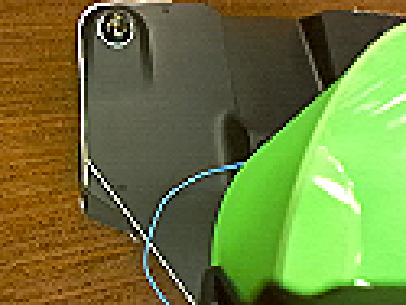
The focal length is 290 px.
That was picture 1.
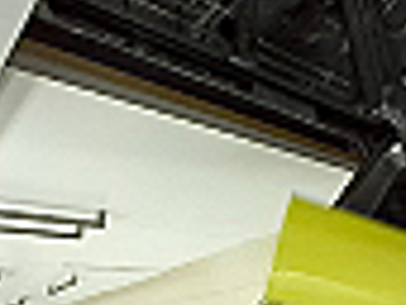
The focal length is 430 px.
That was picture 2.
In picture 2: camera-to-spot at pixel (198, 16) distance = 56.2 centimetres
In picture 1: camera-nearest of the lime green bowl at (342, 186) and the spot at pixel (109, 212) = The lime green bowl at (342, 186)
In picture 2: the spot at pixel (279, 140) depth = 62.3 centimetres
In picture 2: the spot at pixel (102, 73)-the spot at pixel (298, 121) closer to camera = The spot at pixel (102, 73)
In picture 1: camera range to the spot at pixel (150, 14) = 45.1 centimetres
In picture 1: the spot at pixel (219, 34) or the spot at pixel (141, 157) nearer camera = The spot at pixel (141, 157)
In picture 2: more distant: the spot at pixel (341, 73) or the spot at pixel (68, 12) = The spot at pixel (341, 73)
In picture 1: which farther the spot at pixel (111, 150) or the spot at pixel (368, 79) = The spot at pixel (111, 150)
